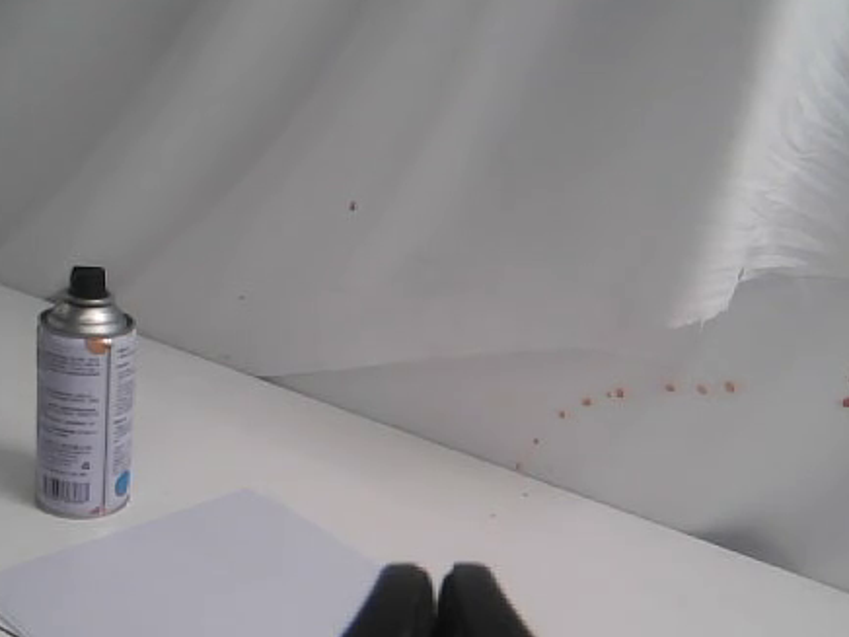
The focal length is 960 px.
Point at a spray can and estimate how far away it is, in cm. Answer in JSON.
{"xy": [84, 413], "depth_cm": 59.9}
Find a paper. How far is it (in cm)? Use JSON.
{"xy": [191, 618], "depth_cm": 55.2}
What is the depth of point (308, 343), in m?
0.855
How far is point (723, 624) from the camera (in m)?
0.640
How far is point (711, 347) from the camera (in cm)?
69.2
